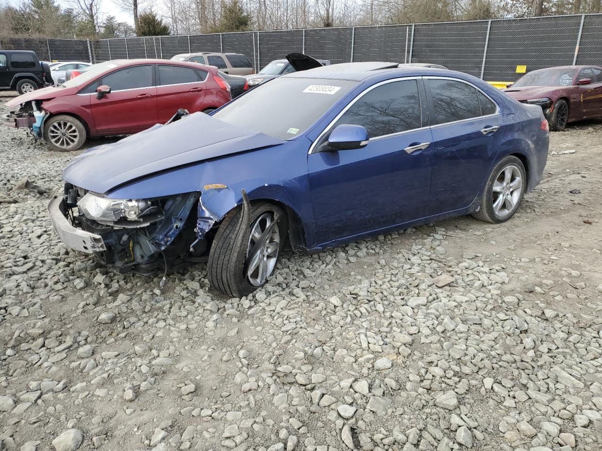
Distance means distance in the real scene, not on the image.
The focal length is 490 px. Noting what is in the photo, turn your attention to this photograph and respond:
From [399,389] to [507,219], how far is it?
3.24 m

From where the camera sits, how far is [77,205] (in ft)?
12.0

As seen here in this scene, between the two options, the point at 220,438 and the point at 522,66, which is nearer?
the point at 220,438

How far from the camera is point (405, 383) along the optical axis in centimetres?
277

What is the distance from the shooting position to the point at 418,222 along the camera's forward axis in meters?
4.52

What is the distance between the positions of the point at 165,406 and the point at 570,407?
2.14m

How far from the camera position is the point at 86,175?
11.3 ft

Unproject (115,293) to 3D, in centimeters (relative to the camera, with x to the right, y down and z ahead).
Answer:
(-141, 52, 371)

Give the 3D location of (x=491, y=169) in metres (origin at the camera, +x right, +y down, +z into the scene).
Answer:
(1.90, -0.56, 4.87)

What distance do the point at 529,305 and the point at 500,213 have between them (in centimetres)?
182

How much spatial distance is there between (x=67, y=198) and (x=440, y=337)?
9.74 feet

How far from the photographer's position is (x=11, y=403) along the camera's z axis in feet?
8.43

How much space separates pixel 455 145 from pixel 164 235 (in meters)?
2.72

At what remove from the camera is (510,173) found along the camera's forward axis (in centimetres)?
514

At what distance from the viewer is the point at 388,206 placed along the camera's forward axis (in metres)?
4.18

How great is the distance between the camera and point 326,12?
38.8m

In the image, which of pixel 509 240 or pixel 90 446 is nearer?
pixel 90 446

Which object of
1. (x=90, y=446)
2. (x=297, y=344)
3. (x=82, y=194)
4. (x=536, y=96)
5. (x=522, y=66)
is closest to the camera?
(x=90, y=446)

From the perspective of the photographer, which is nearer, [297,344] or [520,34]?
[297,344]

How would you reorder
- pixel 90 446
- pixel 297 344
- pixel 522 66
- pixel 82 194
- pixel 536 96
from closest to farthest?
pixel 90 446 < pixel 297 344 < pixel 82 194 < pixel 536 96 < pixel 522 66

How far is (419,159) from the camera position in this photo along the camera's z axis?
4.22 meters

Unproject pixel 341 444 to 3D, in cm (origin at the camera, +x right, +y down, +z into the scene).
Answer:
(20, 105, 234)

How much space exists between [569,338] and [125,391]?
2777 millimetres
